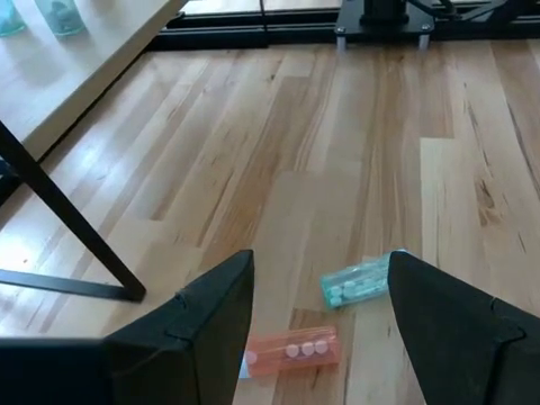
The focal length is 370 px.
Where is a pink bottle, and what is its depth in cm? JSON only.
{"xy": [306, 348], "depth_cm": 22.4}
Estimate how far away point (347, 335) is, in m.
0.24
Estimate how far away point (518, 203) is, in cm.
28.9
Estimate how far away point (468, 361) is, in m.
0.07
